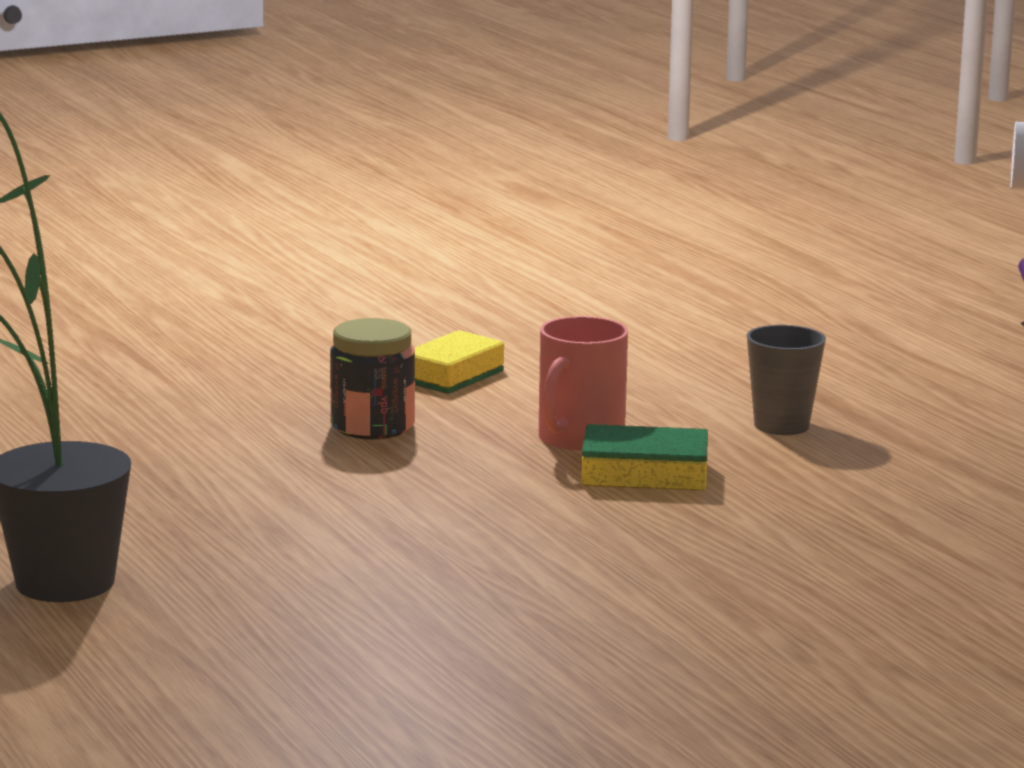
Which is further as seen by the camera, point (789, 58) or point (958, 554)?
point (789, 58)

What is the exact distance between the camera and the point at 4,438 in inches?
95.00

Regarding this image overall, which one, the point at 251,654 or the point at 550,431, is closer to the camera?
the point at 251,654

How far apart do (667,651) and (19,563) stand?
509mm

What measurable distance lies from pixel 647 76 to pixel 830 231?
2.755 ft

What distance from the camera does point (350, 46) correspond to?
4052 mm

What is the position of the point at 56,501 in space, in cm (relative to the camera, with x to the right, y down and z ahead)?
(-34.8, 9.0, 202.6)

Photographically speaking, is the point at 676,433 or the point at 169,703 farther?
the point at 676,433

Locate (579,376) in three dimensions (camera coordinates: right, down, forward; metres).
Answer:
(0.061, -0.007, 2.381)

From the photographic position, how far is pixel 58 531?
203.9 centimetres

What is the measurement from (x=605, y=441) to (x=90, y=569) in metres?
0.499

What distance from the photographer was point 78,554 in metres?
2.053

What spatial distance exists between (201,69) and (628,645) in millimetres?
2061

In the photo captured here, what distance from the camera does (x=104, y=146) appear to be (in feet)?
11.292

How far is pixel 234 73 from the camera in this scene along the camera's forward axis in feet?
12.671

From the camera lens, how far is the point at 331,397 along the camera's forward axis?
243.3 centimetres

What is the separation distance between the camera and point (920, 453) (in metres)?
2.409
